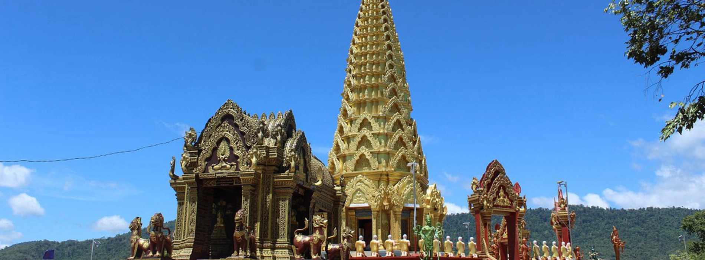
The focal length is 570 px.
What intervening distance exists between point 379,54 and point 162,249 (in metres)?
27.6

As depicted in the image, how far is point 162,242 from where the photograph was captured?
19.6 meters

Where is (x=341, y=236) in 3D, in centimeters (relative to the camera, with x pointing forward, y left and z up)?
(2512, 48, -467)

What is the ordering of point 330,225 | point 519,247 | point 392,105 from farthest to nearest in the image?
point 392,105 → point 519,247 → point 330,225

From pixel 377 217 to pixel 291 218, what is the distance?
16274 millimetres

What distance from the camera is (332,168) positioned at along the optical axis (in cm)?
4138

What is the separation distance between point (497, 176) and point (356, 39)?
17634 mm

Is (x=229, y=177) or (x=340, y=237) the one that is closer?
(x=229, y=177)

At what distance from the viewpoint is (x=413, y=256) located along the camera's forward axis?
98.6ft

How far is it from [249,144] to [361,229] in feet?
71.6

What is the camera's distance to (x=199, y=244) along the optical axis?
20.5 metres

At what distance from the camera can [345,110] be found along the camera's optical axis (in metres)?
43.1

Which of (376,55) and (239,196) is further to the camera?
(376,55)

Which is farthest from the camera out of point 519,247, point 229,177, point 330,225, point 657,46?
point 519,247

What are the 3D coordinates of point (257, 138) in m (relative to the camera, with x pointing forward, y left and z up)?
(19.64, 3.25, -0.30)

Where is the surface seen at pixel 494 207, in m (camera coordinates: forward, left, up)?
(33.12, -8.20, -4.46)

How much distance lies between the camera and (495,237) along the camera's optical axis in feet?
124

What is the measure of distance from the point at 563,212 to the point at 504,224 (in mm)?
4943

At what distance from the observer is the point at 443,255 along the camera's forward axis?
3341 centimetres

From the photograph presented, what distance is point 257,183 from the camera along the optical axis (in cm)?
1955

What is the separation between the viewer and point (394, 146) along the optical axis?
40.3 meters

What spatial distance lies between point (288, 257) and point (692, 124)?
39.9 feet

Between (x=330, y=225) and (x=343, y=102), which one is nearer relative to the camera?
(x=330, y=225)
